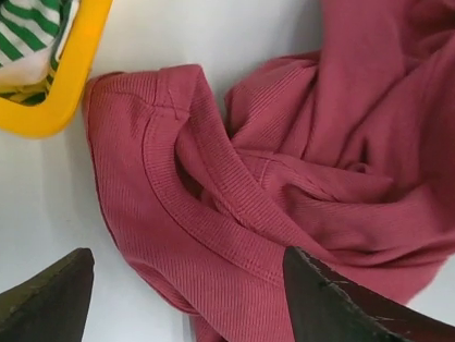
Robot hand: nearer to the fabric @ (373, 153) or to the yellow bin @ (41, 120)?
[A] the yellow bin
[B] the fabric
-> A
